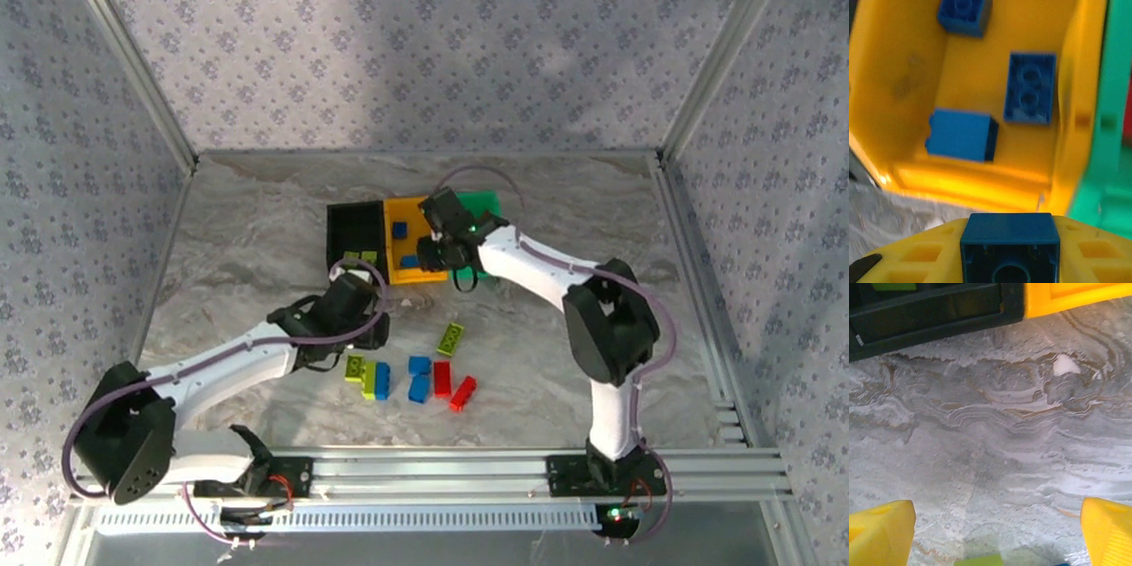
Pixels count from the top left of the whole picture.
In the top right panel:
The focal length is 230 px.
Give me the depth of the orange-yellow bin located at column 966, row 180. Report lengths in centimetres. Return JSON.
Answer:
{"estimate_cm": 13.6}
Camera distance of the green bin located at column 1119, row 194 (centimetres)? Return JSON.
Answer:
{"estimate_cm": 12.1}
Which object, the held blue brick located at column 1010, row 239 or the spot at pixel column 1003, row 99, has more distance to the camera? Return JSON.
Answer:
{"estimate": "spot at pixel column 1003, row 99"}
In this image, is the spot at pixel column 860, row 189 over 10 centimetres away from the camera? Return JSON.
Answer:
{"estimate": true}
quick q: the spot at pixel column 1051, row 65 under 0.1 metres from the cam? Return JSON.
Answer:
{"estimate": false}
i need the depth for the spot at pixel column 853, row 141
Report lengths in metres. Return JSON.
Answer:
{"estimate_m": 0.124}
